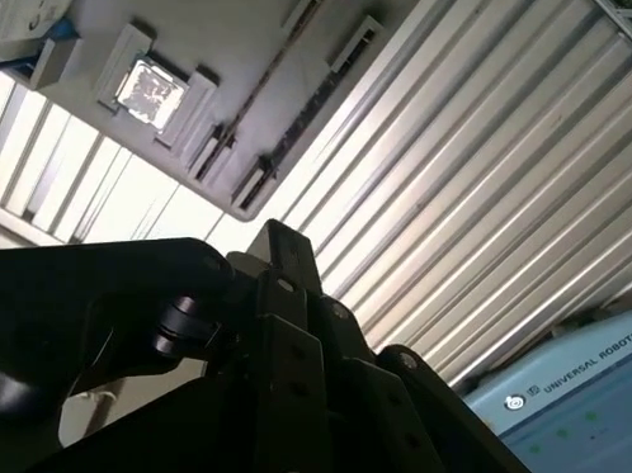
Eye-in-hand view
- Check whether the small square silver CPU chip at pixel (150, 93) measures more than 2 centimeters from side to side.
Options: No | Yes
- Yes
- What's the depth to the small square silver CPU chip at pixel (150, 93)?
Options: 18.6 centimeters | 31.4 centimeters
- 31.4 centimeters
